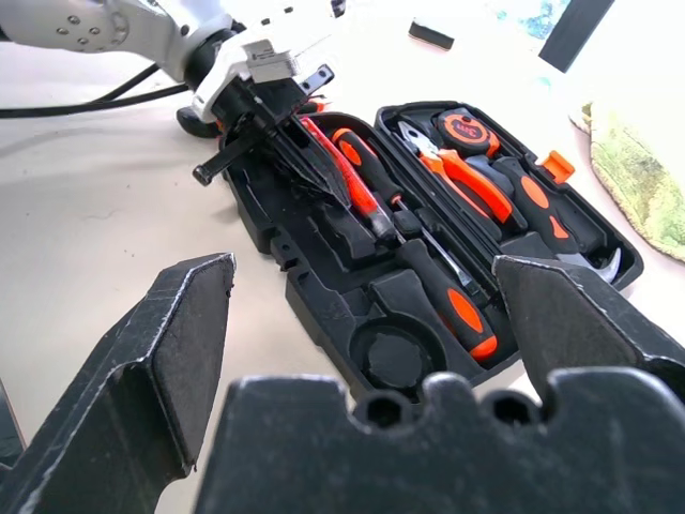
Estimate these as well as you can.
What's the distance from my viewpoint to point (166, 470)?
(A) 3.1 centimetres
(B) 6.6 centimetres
B
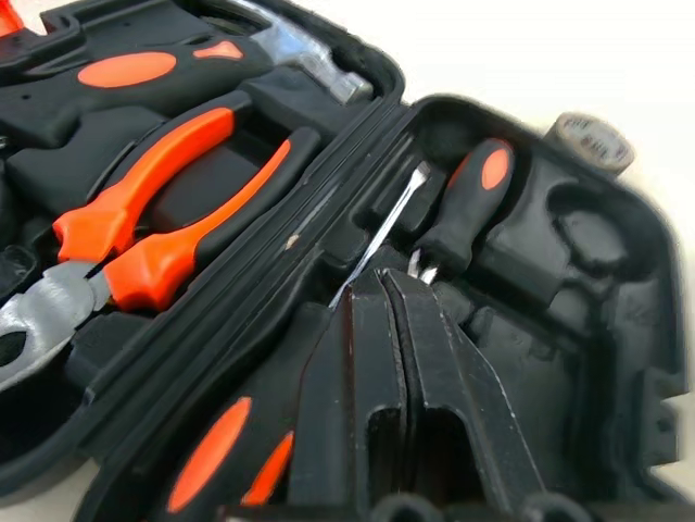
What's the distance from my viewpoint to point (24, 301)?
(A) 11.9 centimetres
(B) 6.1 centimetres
A
